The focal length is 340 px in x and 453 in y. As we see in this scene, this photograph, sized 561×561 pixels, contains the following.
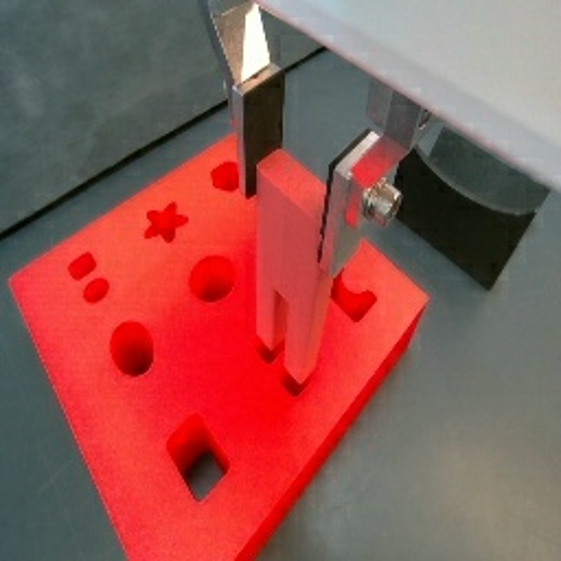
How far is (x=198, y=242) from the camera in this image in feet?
0.928

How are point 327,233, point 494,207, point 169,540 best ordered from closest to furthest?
1. point 327,233
2. point 169,540
3. point 494,207

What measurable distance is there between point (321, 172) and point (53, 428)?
326 mm

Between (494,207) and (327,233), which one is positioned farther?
(494,207)

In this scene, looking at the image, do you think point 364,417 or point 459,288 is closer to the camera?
point 364,417

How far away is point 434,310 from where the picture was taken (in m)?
0.315

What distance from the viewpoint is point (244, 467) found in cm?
19.7

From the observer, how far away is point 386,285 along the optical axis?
262 mm

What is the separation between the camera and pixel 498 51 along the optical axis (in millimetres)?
61

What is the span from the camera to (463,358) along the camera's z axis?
290mm

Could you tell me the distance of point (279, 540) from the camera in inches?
8.77

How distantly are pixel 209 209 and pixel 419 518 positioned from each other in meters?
0.240

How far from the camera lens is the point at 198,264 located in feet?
0.895

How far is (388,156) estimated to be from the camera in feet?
0.353

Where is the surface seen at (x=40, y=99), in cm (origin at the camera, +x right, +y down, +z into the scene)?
(-25.0, -14.7, 36.4)

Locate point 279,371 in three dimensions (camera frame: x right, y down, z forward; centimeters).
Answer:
(0.4, 4.4, 23.0)

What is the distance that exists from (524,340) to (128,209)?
360 mm

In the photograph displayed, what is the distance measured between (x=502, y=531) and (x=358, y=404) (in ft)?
0.370

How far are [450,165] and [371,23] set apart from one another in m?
0.374

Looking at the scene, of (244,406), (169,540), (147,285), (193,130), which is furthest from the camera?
(193,130)

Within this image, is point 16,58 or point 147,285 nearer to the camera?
point 147,285

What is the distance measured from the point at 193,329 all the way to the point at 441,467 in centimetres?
19.3

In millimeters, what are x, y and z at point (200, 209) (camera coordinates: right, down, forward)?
(-65, -49, 302)
